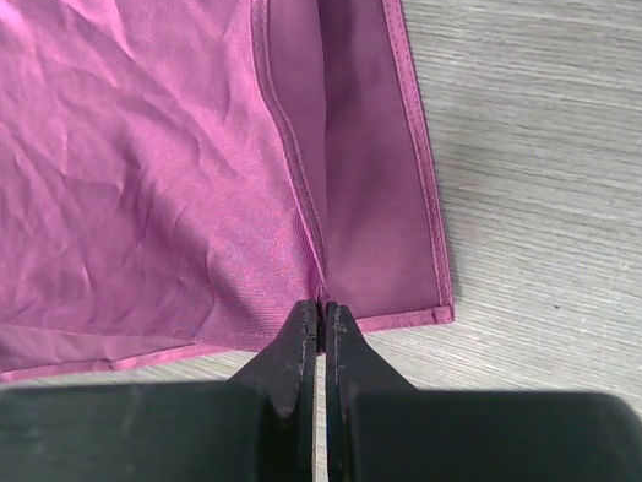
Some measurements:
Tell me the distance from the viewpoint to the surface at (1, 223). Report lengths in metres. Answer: About 0.328 metres
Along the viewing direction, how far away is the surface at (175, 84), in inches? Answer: About 10.3 inches
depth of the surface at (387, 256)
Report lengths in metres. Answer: About 0.243 metres
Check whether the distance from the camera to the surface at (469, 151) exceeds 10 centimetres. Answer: Yes
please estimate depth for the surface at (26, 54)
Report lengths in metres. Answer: About 0.293 metres
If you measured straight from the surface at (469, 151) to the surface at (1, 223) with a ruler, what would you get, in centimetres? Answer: About 30.6 centimetres
